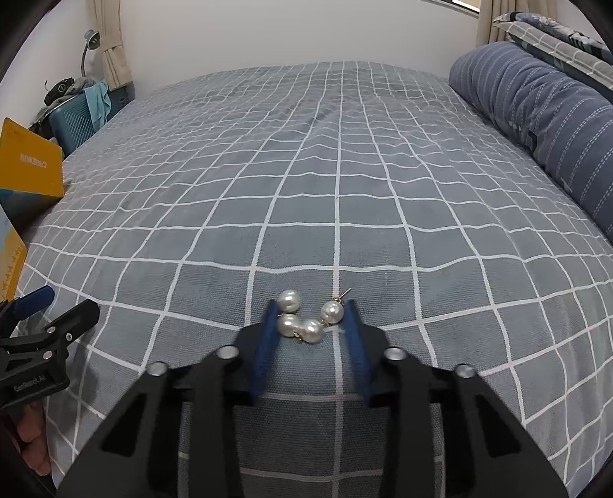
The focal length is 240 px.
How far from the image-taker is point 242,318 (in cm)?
11.5

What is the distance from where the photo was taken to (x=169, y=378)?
6.0cm

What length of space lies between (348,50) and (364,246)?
0.965 meters

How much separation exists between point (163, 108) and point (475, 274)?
3.176ft

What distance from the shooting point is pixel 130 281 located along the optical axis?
0.130 meters

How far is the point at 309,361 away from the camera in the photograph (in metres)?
0.099

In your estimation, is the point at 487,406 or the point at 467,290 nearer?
the point at 487,406

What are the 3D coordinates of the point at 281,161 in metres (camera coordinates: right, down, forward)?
(-0.027, -0.094, 0.244)

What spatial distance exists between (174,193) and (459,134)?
1.545 ft

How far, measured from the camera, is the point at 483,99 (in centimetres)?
42.5

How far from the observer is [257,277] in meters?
0.133

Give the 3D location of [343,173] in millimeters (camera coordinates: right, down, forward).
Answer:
(36, -74, 221)

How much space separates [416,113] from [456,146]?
0.185 m

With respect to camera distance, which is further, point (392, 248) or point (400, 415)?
point (392, 248)

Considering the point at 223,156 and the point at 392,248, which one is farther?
the point at 223,156

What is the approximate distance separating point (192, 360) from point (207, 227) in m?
0.101

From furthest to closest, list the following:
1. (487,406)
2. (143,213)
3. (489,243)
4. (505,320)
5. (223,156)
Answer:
(223,156)
(143,213)
(489,243)
(505,320)
(487,406)

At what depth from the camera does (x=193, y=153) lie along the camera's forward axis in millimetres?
296

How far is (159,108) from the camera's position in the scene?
0.643 metres

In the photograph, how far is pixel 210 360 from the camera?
7.0 centimetres

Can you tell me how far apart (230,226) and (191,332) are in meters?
0.084

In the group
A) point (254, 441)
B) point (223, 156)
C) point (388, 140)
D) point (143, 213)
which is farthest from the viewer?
point (388, 140)

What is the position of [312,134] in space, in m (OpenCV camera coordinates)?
(0.007, -0.164, 0.315)
